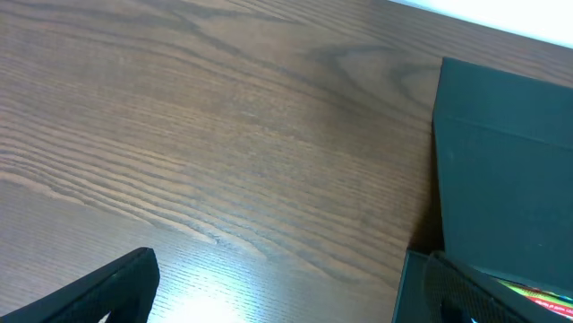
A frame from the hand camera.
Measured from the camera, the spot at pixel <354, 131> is 0.350 m away.
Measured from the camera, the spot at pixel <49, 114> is 0.349 m away.
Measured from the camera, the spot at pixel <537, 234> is 0.272 m away.
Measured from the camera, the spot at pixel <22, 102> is 0.351 m away.
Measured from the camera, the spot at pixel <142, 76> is 0.358 m away.
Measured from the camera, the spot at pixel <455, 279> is 0.078 m away.
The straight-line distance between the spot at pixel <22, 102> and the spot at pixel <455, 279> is 0.471 m.
